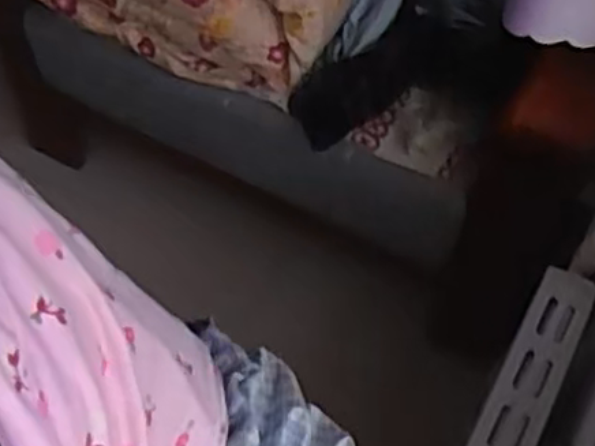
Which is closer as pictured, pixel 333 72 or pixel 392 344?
pixel 333 72

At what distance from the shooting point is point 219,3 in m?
1.072

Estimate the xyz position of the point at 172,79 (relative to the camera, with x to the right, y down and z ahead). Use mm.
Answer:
(-164, -188, 1192)

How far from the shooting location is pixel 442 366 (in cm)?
146.8

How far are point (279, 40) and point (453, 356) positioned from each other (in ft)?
2.079

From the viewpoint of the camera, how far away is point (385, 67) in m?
1.160

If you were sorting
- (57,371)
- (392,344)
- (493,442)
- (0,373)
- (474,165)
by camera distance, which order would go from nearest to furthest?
(0,373), (57,371), (493,442), (474,165), (392,344)

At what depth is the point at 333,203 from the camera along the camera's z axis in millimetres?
1208

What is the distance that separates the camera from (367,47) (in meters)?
1.171

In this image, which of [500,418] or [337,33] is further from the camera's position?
[337,33]

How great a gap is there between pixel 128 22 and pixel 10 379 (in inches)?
39.13

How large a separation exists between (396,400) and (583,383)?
1.633ft

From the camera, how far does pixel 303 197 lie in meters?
1.237

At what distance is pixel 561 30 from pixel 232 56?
398 millimetres

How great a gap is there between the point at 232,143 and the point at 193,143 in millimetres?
79

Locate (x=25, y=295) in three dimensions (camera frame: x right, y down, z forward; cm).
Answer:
(-6.9, 1.8, 22.9)

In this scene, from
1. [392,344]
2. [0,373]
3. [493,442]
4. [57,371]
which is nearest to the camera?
[0,373]

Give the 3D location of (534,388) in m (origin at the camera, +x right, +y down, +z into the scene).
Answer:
(0.243, 0.170, 0.941)

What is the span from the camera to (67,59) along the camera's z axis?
4.111 feet

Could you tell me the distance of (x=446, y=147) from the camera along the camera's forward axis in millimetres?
1135

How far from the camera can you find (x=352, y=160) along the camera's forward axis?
114.5 centimetres

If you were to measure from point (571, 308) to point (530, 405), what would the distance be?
0.420 ft

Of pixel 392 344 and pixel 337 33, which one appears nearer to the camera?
pixel 337 33
